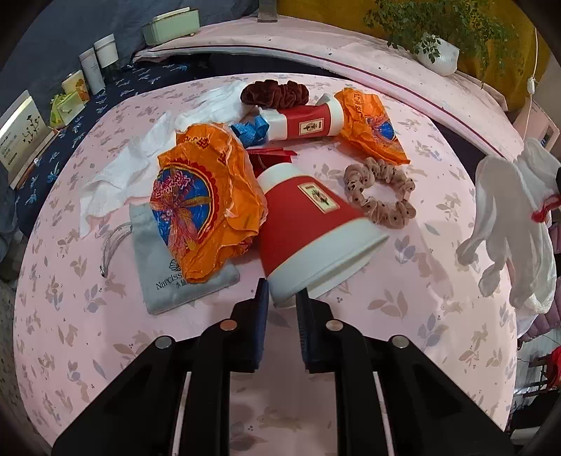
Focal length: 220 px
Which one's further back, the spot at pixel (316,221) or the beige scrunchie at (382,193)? The beige scrunchie at (382,193)
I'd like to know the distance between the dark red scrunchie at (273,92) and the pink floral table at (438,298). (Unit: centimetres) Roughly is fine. 25 cm
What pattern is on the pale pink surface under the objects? Flowers and leaves
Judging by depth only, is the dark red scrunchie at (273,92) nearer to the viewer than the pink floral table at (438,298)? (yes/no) No
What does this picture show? A gripper's dark fingers reach over a table holding a tipped red container, crumpled wrappers, hair ties and other small items.
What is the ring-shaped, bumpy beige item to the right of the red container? A scrunchie
